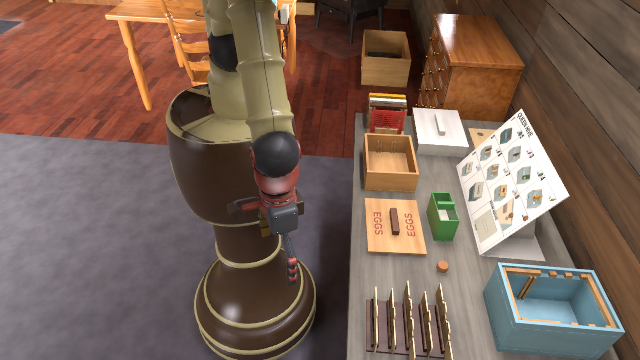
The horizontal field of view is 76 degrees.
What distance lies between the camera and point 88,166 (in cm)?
267.2

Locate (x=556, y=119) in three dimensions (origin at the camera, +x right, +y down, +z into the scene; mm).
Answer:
(799, -204, 1373)

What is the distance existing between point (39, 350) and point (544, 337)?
1.941m

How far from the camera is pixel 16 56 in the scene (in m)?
3.861

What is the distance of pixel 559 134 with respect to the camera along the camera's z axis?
1352mm

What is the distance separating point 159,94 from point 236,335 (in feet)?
7.990

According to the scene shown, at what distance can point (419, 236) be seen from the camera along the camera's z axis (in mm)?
1243

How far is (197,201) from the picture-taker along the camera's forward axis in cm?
122.0

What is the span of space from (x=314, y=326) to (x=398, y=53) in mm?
2993

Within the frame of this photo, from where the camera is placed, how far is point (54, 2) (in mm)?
4992

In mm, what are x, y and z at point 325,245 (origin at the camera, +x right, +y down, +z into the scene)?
(30, 358, 2221)

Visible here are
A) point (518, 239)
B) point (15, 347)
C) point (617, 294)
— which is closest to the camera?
point (617, 294)

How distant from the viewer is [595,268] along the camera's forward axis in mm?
1115

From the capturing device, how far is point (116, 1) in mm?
4925

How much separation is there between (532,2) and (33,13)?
17.443ft

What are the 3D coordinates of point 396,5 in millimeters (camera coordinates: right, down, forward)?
(957, -2182, 5084)

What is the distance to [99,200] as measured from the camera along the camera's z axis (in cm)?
243.8

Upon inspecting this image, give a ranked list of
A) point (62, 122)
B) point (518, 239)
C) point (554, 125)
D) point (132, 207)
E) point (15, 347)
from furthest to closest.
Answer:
point (62, 122)
point (132, 207)
point (15, 347)
point (554, 125)
point (518, 239)

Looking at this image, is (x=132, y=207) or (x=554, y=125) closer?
(x=554, y=125)

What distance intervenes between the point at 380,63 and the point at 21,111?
288.3 centimetres

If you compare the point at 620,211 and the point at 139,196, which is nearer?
the point at 620,211

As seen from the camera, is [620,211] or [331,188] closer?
[620,211]

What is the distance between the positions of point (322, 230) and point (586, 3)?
1.563 meters
